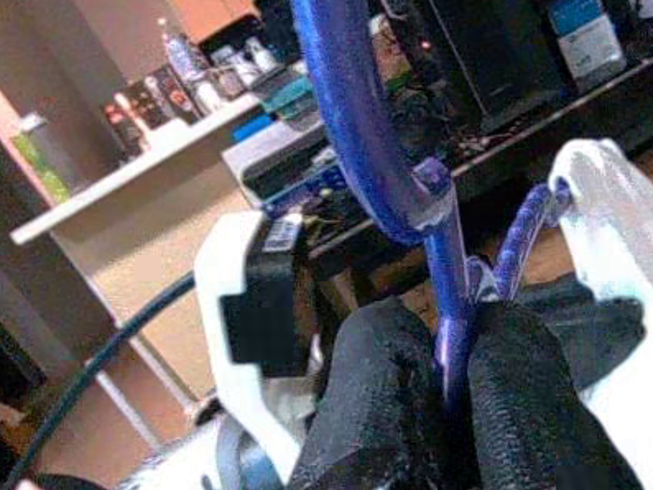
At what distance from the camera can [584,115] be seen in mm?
1093

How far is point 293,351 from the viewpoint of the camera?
0.713ft

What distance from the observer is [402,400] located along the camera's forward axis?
0.074 meters

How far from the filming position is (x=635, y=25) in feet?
3.880

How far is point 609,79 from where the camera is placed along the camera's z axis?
1085mm

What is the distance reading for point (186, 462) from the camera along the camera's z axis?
254 millimetres

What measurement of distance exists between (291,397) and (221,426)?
0.039 m

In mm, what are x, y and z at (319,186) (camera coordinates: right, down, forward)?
(-11, -119, 1357)

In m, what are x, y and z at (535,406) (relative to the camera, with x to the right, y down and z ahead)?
(0.022, 0.017, 0.068)

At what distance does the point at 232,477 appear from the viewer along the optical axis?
240mm

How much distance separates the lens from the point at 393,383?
76 mm

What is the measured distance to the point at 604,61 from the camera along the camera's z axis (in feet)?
3.799

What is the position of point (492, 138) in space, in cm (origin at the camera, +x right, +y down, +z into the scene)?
(29.1, -18.6, 113.3)
